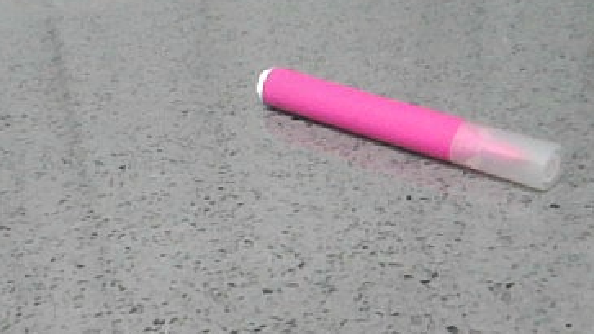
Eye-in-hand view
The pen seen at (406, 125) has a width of 1.5 centimetres.
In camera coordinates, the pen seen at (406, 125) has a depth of 29.0 centimetres.
